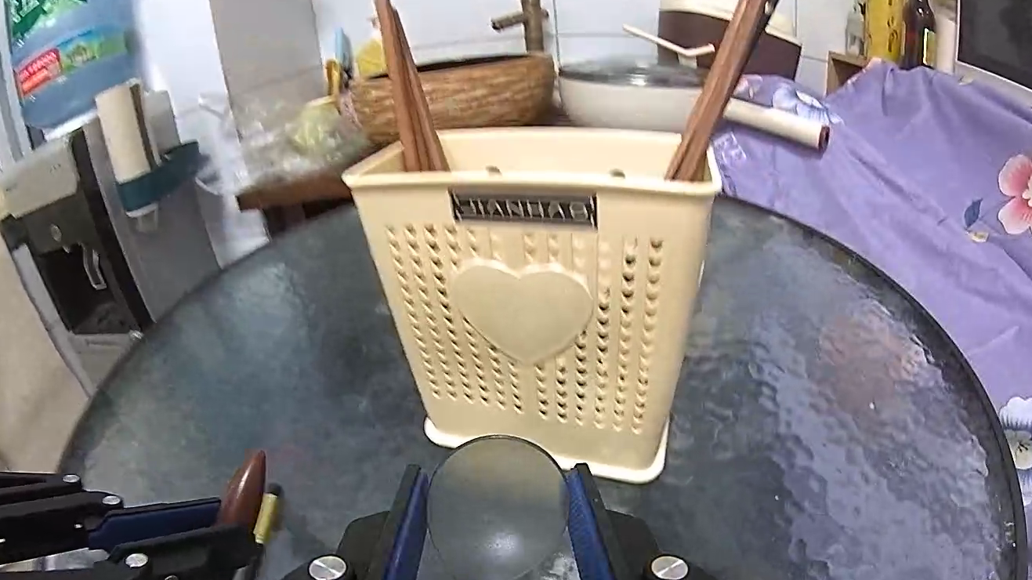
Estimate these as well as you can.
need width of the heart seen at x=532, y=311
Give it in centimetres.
5.2cm.
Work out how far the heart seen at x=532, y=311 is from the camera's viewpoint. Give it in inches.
7.5in.
